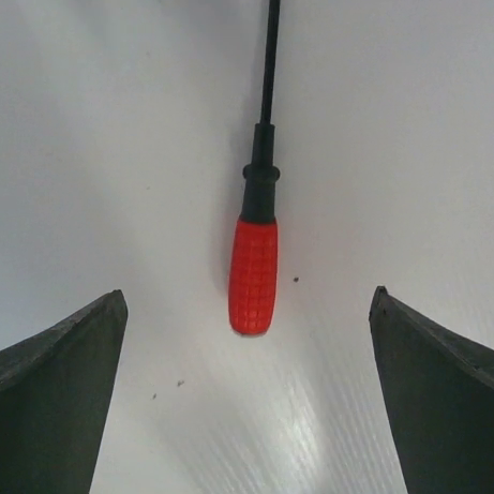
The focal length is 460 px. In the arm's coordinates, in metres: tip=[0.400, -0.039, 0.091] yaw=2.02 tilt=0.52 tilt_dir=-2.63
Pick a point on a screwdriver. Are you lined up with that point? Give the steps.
Screwdriver: at (253, 266)
Going straight down, the gripper lands at: (253, 235)
Offset right in the picture: about 0.000 m
Offset up in the picture: about -0.014 m
Picture right, in the arm's axes = (cos(yaw), sin(yaw)) = (cos(2.02), sin(2.02)) = (-0.434, 0.901)
Picture up, in the arm's axes = (-sin(yaw), cos(yaw)) = (-0.901, -0.434)
Move = offset right * picture right + offset up * picture up = 0.000 * (-0.434, 0.901) + (-0.014) * (-0.901, -0.434) = (0.013, 0.006) m
New position = tip + move = (0.400, -0.039) + (0.013, 0.006) = (0.413, -0.033) m
Distance to move = sqrt(0.013^2 + 0.006^2) = 0.014 m
Lined up (within 0.02 m)? 0.014 < 0.02, so yes
